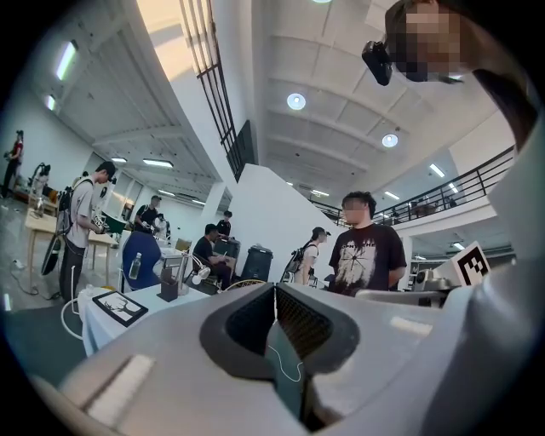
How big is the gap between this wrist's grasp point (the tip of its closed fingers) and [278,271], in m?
3.461

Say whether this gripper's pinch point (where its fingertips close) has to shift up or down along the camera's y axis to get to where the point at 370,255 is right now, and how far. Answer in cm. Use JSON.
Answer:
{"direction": "down", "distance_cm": 16.8}

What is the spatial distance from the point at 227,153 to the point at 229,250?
97.89 inches

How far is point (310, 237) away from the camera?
3.640m

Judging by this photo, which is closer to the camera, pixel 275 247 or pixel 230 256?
pixel 230 256

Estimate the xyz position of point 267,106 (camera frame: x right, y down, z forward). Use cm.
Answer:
(-20.7, -428.3, 395.5)

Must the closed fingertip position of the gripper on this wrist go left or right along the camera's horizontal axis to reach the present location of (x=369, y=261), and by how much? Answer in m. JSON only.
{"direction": "right", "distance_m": 0.557}

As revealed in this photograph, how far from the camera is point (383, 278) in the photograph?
570 millimetres

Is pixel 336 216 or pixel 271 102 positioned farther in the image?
pixel 336 216

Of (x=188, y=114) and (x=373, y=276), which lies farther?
(x=188, y=114)

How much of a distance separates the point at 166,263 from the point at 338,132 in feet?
21.799

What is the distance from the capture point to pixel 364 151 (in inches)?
185.40

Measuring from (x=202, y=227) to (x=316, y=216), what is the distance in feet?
10.301

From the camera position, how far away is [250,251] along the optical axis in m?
2.806

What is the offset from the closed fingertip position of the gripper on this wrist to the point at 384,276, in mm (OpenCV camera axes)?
(638, 281, 464)

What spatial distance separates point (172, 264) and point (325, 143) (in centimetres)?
663.3

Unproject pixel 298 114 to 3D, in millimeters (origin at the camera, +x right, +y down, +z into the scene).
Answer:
(965, -4014, 4104)

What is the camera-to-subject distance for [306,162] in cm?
616.5

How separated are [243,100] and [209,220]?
3561 mm

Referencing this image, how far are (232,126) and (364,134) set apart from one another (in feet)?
16.374

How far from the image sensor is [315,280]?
3.102 m

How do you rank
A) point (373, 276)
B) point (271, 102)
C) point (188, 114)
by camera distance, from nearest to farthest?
1. point (373, 276)
2. point (188, 114)
3. point (271, 102)

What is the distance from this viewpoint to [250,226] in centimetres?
356.6

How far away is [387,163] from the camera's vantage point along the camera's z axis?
4.218 meters

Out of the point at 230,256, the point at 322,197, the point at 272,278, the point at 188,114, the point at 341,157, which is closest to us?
the point at 188,114

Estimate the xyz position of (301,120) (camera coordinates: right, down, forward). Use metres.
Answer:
(1.103, -3.928, 4.343)

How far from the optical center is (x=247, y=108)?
126.52 inches
